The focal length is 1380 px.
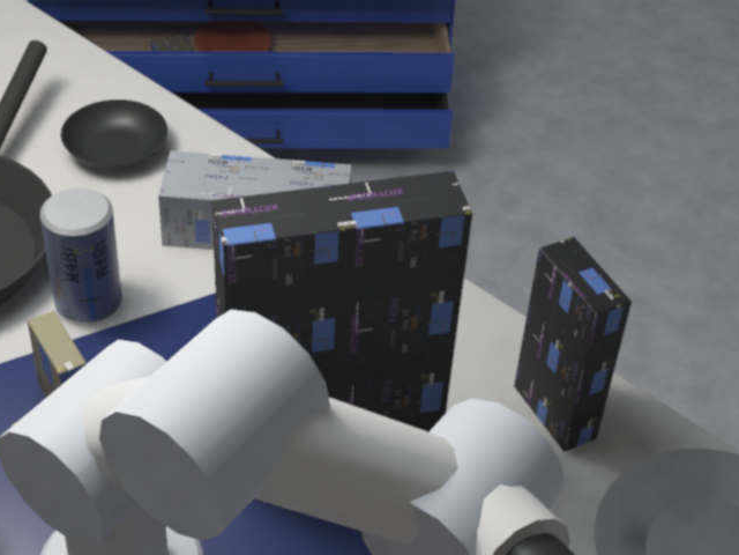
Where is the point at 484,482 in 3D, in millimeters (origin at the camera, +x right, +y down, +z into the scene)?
(77, 137, 919)

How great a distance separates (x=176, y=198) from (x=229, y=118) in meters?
1.137

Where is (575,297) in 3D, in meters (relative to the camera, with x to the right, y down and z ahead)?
(0.171, 0.017, 1.144)

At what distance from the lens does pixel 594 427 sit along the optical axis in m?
1.241

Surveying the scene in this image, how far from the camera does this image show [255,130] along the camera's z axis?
2.506m

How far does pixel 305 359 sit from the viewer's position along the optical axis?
2.850 ft

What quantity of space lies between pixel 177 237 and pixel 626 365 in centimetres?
112.8

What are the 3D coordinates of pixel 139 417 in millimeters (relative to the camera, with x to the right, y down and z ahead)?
(-137, 83, 817)

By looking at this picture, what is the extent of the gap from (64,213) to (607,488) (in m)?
0.547

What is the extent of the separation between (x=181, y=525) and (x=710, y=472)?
552 millimetres

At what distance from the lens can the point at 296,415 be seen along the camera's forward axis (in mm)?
860

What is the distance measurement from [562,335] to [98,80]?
70.5cm

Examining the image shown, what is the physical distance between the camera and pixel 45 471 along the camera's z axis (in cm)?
94.3

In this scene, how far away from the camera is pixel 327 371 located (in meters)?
1.129

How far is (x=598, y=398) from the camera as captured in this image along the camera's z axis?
1.212 metres

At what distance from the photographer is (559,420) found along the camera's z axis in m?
1.235

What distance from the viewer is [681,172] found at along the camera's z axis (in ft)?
8.856

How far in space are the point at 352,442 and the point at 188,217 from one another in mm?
555
